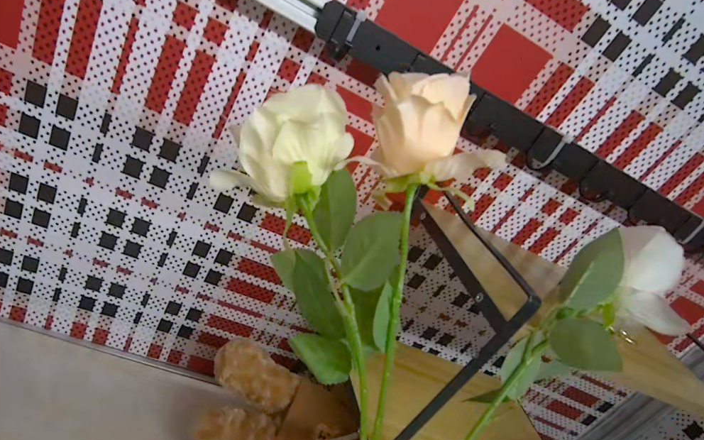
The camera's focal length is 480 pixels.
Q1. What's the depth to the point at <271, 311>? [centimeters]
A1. Its depth is about 65.4 cm.

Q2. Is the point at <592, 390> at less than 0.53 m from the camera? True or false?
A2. false

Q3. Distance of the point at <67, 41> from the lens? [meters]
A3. 0.418 m from the camera.

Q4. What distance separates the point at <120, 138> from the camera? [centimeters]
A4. Its depth is about 47.8 cm.

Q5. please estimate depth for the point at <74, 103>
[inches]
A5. About 17.6 in from the camera.

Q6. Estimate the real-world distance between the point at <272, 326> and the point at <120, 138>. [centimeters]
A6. 32.3 cm

